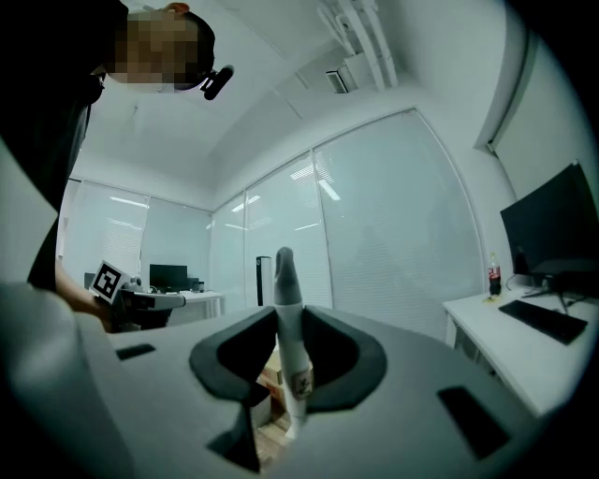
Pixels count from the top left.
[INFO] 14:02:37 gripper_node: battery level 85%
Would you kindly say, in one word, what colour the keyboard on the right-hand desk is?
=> Black
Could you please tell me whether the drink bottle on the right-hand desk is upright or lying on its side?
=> Standing upright
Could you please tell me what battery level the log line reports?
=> The log line reports a battery level of 85%.
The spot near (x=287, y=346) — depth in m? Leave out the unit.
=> 0.095
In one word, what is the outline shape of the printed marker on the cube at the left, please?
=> Square
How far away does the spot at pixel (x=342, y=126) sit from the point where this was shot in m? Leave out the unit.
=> 1.197
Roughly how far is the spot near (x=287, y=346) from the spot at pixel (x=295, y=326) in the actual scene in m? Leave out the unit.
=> 0.019
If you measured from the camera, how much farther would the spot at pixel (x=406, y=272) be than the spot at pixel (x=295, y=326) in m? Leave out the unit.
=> 0.711
